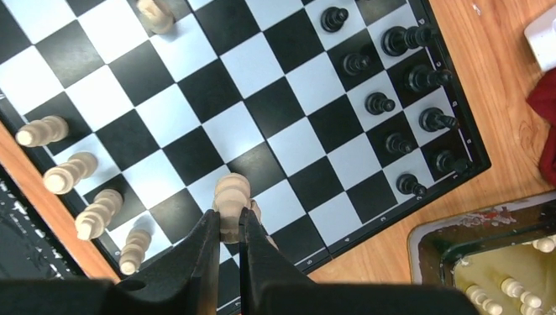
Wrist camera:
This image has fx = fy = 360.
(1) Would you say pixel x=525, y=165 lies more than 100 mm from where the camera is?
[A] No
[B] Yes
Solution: B
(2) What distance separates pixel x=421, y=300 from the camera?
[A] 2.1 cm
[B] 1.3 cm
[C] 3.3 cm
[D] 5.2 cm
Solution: C
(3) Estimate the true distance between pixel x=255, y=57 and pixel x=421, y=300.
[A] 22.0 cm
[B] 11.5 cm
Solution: A
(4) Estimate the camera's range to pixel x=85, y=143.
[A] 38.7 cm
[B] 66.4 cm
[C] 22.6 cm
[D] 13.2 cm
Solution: C
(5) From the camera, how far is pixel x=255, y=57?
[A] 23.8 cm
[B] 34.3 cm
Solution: A
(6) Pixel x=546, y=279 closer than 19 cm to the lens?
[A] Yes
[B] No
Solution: B
